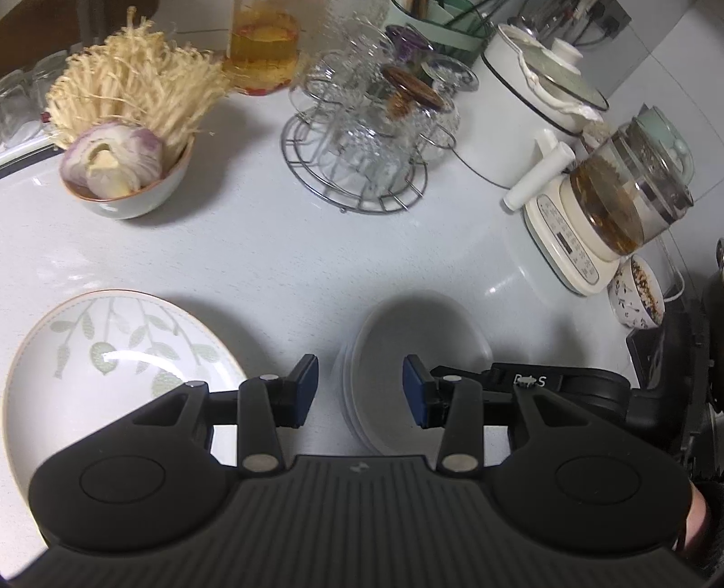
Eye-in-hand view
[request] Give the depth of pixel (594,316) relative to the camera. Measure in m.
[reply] ~0.401 m
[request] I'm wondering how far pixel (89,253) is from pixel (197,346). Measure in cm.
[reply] ~14.8 cm
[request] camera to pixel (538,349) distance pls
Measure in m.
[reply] ~0.336 m
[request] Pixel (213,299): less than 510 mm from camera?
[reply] yes
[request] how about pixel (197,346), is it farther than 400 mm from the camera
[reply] no
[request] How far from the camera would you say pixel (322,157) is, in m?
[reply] ~0.313 m
